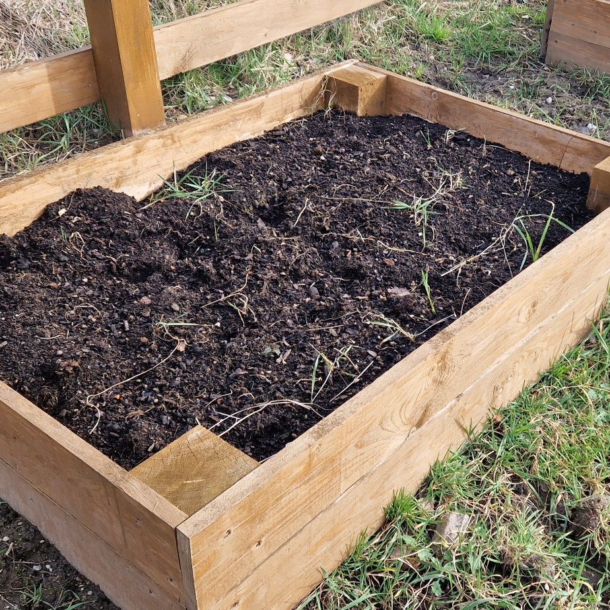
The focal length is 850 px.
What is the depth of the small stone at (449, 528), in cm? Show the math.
Edges: (434, 528), (467, 528)
Real size ≈ 9.1 cm
Size in pixels = 467 - 434 = 33 px
Depth = focal length * real size / size in pixels = 850 * 9.1 / 33 = 234.4 cm
